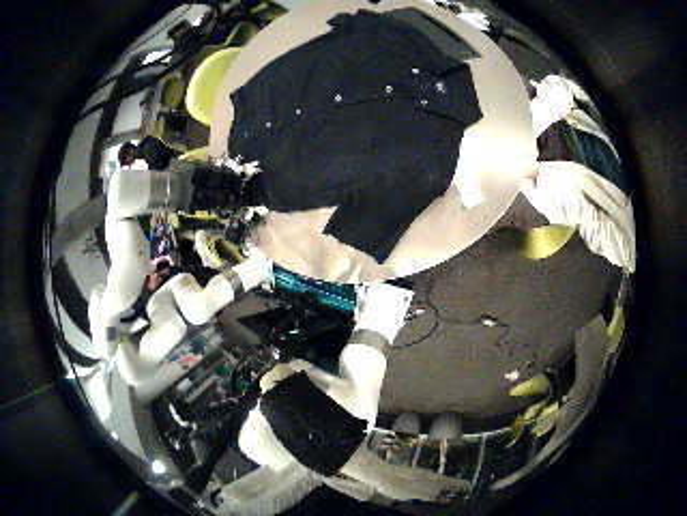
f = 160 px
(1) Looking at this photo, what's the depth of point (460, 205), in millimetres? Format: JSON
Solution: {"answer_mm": 222}
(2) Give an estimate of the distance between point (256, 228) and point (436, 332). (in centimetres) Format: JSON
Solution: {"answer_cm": 142.9}
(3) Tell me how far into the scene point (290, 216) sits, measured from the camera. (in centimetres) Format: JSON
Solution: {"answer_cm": 37.9}
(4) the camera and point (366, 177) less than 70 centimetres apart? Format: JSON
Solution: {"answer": true}
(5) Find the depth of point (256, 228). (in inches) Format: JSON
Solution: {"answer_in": 17.7}
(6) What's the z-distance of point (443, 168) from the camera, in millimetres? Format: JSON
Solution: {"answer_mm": 213}
